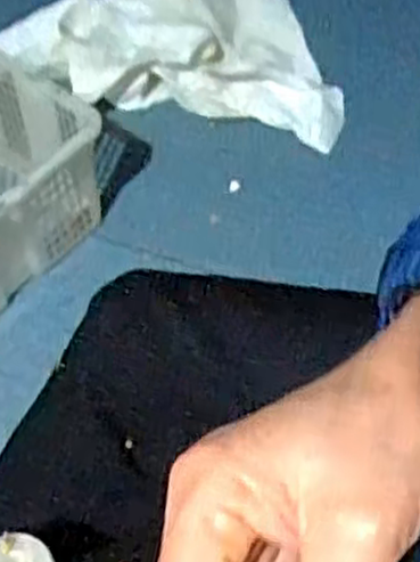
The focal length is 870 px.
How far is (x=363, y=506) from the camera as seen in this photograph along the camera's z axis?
218 millimetres

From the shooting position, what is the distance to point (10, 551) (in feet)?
1.679

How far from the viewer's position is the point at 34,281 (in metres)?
0.960

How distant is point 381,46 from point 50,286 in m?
0.590

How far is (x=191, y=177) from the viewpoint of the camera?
1093 millimetres

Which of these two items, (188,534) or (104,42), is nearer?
(188,534)

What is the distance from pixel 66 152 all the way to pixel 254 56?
0.345m

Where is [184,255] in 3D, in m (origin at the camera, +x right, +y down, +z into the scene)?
(-0.029, -0.029, 1.025)

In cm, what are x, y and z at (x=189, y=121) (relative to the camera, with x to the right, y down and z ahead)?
(-2.6, -20.6, 113.7)

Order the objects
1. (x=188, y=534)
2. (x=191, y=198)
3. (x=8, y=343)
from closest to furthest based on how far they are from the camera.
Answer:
(x=188, y=534)
(x=8, y=343)
(x=191, y=198)

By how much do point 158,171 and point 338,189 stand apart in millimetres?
230

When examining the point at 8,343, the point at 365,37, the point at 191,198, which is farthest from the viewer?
the point at 365,37

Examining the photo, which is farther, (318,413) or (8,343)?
(8,343)

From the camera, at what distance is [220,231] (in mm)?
1061

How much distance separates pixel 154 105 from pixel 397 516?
3.219ft

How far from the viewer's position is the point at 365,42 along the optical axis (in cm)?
120.9

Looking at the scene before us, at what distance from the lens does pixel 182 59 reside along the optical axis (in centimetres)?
113.8

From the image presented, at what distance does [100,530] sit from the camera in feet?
1.905

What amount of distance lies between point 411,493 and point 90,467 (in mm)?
371

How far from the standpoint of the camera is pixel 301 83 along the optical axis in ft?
3.679

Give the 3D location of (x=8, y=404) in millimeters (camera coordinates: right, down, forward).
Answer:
(-208, 127, 908)

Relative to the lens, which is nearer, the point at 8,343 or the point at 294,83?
the point at 8,343

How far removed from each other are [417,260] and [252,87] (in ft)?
2.908
